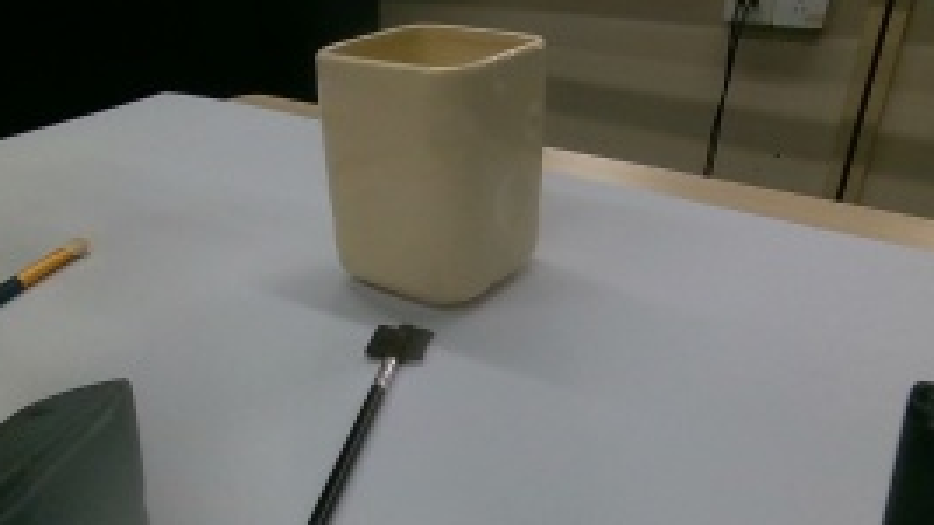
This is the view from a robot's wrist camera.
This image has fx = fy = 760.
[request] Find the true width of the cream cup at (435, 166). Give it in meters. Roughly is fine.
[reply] I'd put it at 0.10 m.
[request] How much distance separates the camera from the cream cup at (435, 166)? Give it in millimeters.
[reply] It's about 312 mm away.
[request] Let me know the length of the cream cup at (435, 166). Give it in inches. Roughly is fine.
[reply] Maybe 5 in.
